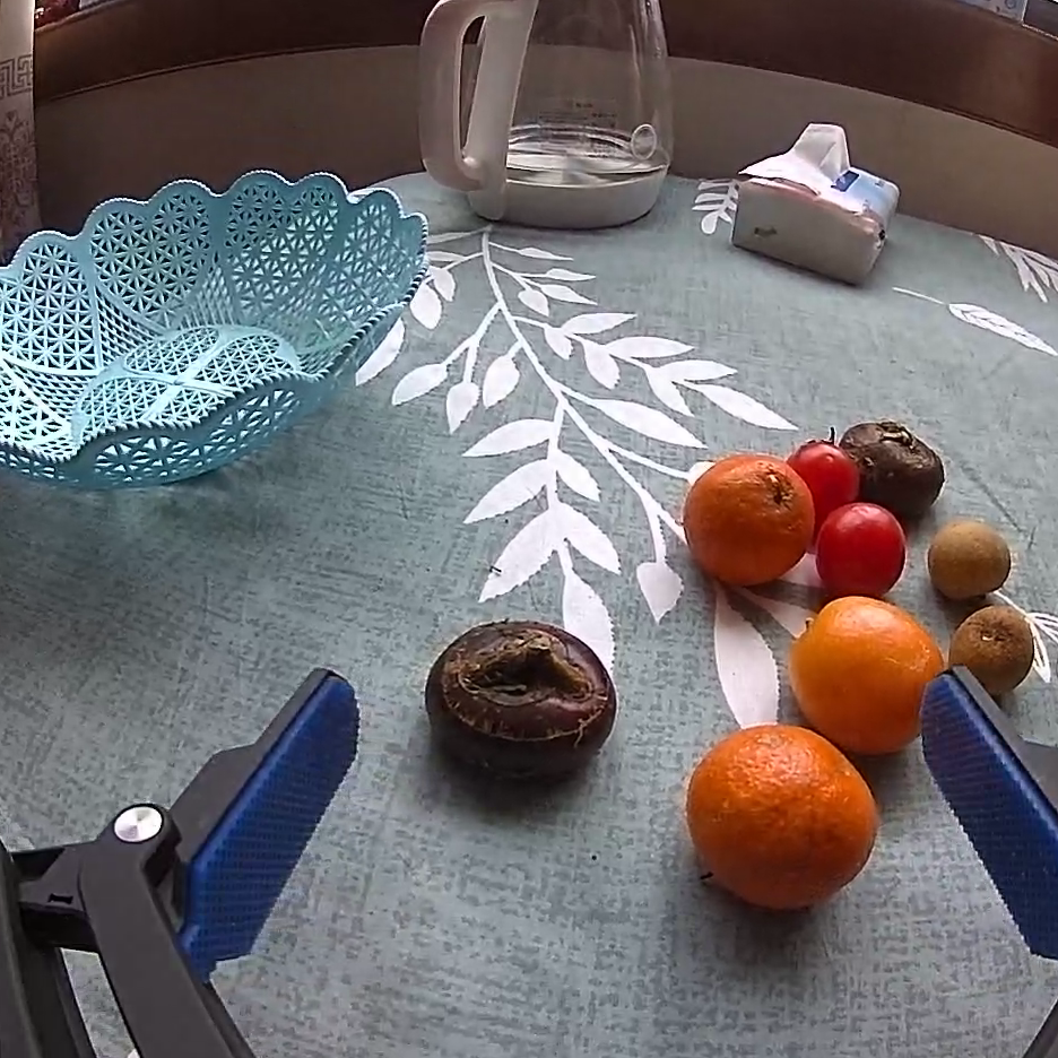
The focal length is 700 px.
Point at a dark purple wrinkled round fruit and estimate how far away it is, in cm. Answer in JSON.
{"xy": [518, 696], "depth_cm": 14.6}
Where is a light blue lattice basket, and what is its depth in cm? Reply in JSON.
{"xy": [147, 344], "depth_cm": 26.0}
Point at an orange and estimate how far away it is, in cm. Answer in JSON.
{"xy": [782, 818], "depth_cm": 11.6}
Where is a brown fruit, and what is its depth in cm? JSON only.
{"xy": [995, 645], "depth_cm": 17.2}
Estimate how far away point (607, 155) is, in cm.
43.4
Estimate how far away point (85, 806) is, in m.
0.113
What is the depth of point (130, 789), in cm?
12.1
